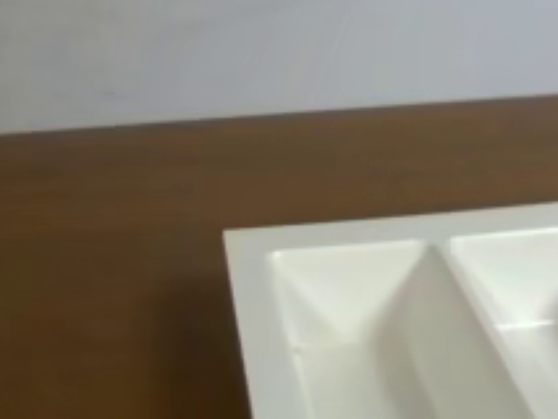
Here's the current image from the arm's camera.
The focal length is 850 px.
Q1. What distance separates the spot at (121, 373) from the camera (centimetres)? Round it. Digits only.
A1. 37

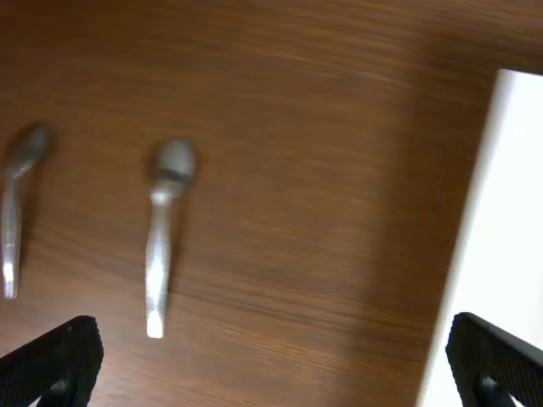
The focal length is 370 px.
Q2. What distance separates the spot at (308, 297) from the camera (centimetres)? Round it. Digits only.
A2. 24

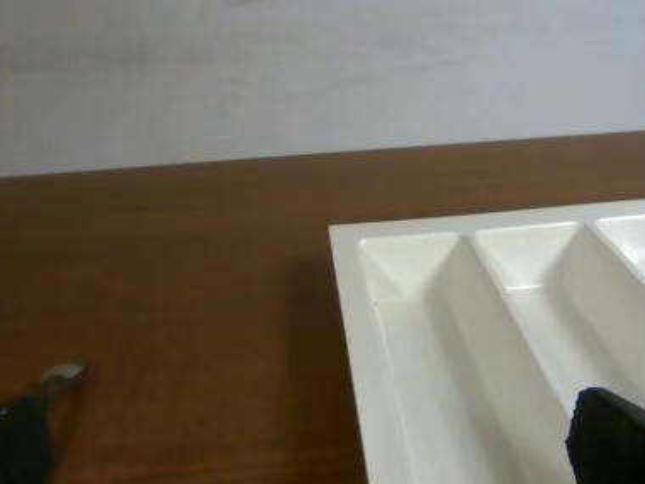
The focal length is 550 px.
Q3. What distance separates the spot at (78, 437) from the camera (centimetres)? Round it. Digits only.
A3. 30

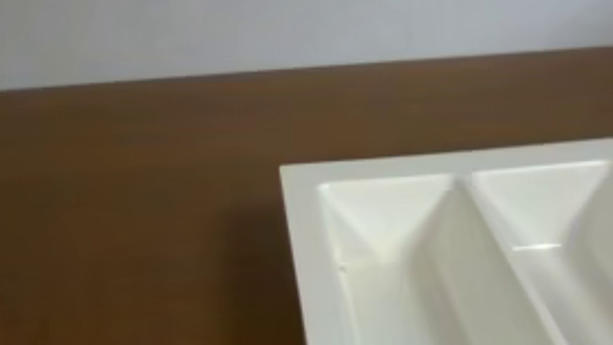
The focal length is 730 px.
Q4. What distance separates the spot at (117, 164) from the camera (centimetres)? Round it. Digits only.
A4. 48

